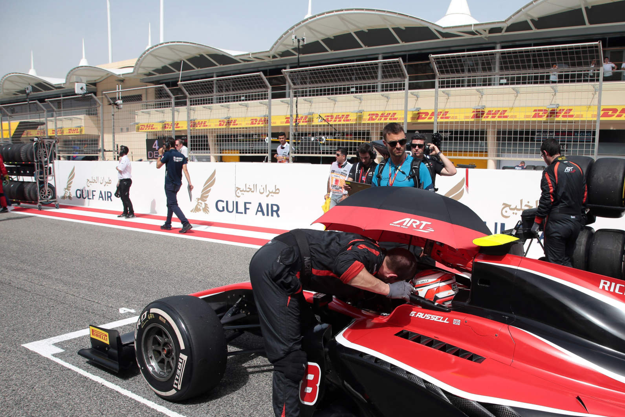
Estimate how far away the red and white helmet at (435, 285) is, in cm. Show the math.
Edges: (414, 287), (458, 287)
Actual size ≈ 25.5 cm
Size in the image = 458 − 414 = 44 px
Focal length ≈ 500 px
Depth = focal length × actual size ÷ size in the image = 500 × 25.5 ÷ 44 = 289.8 cm
